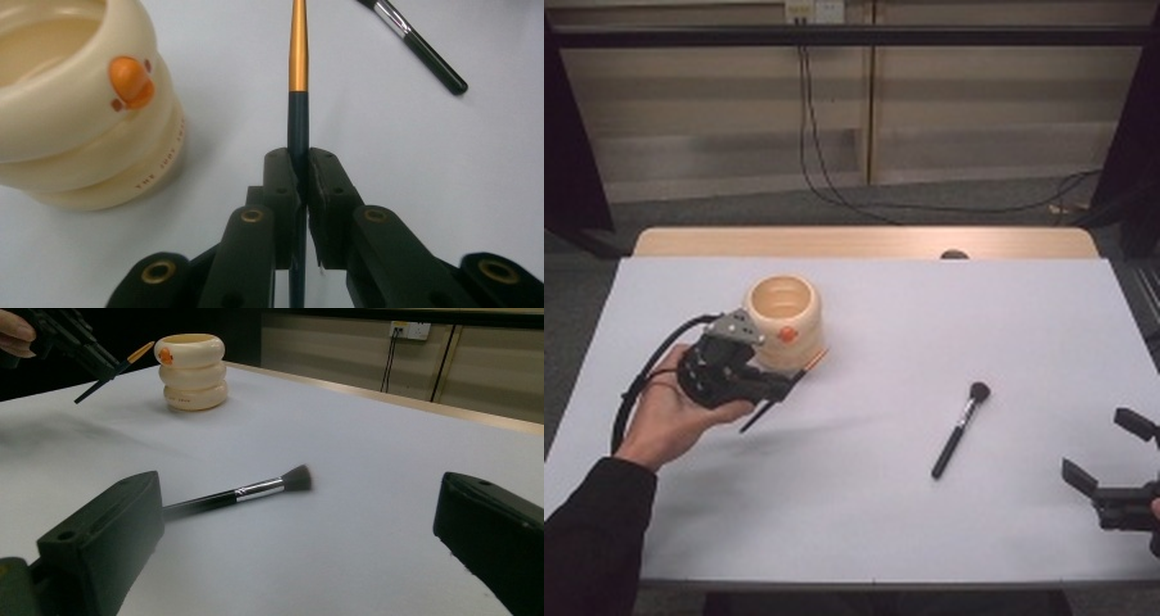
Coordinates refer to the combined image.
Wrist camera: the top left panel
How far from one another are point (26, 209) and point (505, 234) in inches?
12.04

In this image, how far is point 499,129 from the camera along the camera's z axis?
0.739ft

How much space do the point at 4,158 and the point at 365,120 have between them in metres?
0.21

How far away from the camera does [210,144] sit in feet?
0.65

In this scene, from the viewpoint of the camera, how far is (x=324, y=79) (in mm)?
234

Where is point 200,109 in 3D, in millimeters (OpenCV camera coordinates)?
(-54, -33, 210)

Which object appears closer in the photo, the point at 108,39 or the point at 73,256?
the point at 108,39

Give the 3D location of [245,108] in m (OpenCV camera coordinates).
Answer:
(-0.020, -0.035, 0.214)

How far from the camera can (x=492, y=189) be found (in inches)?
7.87

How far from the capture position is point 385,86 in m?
0.24

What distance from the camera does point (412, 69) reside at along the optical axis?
9.74 inches

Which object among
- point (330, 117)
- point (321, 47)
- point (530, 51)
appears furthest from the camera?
point (530, 51)

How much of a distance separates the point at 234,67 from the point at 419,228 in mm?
184

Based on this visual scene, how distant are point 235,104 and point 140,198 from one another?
9.4cm

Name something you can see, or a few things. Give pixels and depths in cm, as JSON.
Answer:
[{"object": "thin orange-and-dark brush", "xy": [299, 82], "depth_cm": 9.1}]

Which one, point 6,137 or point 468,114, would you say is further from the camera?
point 468,114

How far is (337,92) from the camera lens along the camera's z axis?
22.8 cm

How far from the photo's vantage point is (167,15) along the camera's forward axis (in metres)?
0.25
